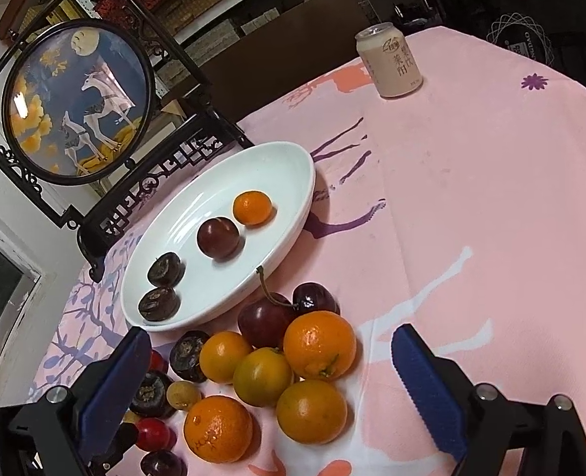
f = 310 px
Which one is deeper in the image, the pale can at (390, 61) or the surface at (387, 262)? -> pale can at (390, 61)
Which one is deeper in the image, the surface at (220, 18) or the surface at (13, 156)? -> surface at (220, 18)
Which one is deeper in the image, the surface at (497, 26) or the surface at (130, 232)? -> surface at (497, 26)
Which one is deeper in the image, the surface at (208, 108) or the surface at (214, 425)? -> surface at (208, 108)
